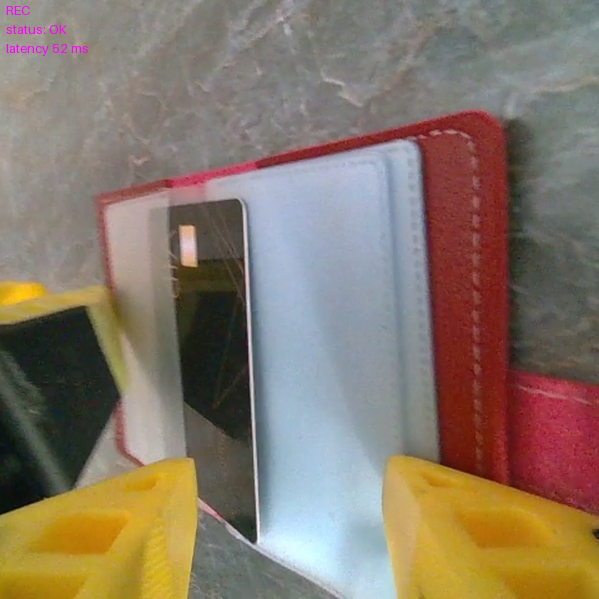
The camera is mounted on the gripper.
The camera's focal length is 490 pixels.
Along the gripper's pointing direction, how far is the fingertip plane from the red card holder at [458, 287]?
0.5 centimetres

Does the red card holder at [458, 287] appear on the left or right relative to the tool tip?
Right

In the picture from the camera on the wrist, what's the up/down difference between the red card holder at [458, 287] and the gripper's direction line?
Up: 3.8 centimetres

